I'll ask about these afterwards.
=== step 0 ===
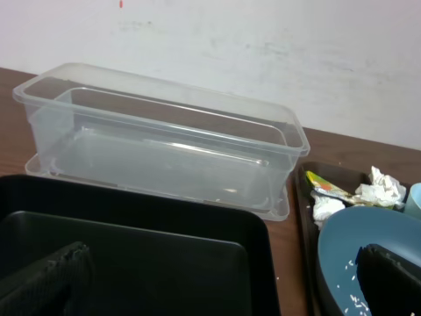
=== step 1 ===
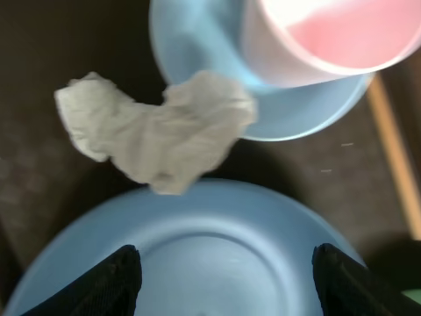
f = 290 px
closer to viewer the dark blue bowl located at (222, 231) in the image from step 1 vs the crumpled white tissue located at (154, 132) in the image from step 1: the crumpled white tissue
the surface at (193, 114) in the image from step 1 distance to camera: 5in
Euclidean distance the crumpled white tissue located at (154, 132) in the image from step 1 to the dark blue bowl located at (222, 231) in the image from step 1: 3in
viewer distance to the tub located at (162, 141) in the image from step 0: 12in
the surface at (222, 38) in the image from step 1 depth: 7in
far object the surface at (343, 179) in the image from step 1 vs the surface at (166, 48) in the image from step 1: the surface at (343, 179) in the image from step 1
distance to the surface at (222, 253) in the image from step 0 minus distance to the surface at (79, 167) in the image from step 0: -2in
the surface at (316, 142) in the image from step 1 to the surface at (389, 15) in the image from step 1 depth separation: 3in
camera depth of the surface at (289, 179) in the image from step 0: 17in
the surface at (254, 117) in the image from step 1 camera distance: 5in
